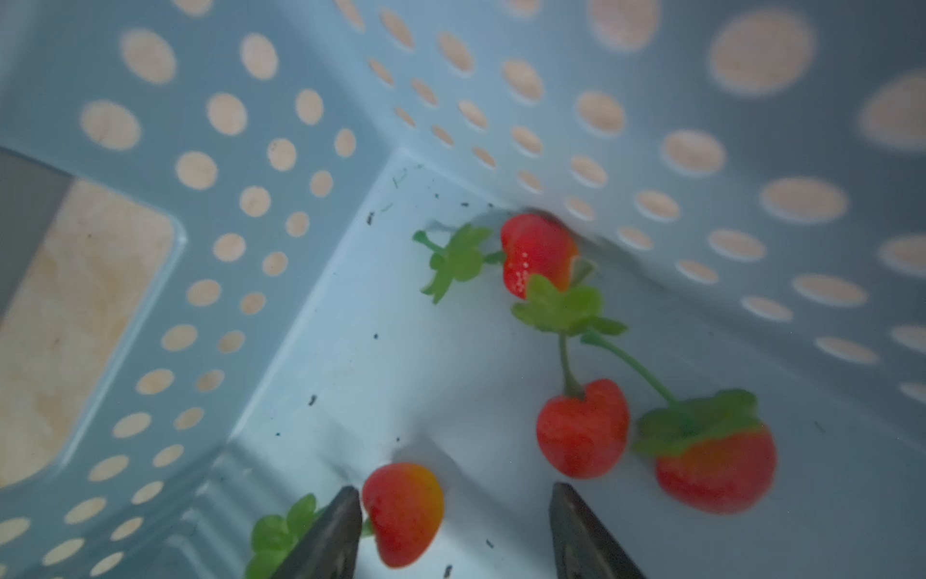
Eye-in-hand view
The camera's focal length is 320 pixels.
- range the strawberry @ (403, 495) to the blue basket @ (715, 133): 10.6 cm.
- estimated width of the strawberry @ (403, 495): 2.2 cm.
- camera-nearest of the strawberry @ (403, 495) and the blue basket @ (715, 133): The blue basket.
